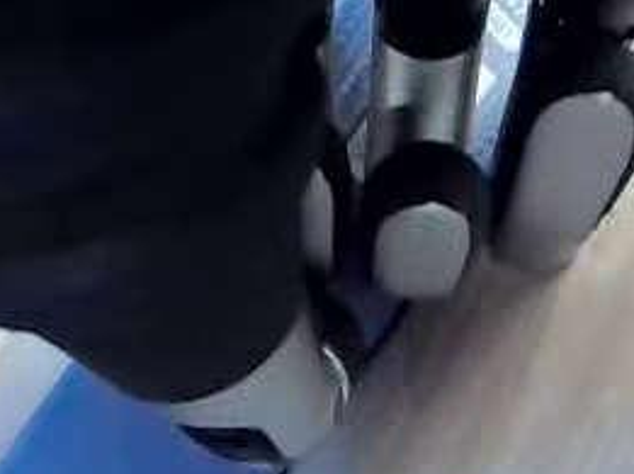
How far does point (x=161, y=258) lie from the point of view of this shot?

0.065 meters

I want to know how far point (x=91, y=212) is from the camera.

0.059 meters

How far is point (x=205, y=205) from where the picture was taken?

0.064 meters

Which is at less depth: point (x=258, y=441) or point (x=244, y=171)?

Point (x=244, y=171)

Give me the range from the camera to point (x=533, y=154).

0.118 meters

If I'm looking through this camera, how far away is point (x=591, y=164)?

0.117 meters

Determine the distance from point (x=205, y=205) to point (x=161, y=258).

0.006 meters

